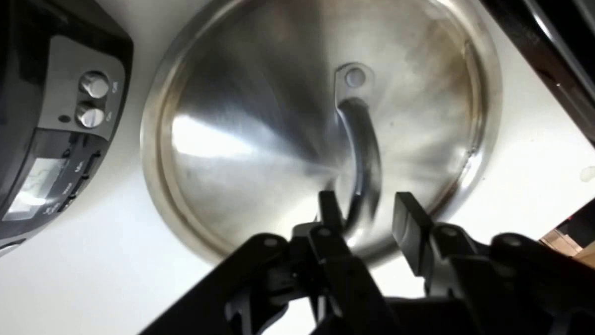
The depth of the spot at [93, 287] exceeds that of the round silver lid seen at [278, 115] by 38 mm.
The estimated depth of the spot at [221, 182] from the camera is 198 mm.
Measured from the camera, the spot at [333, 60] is 178 mm away.
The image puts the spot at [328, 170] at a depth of 203 mm.
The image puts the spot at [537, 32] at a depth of 177 mm.
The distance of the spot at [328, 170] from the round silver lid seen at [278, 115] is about 43 mm.
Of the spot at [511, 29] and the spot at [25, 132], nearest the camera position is the spot at [25, 132].
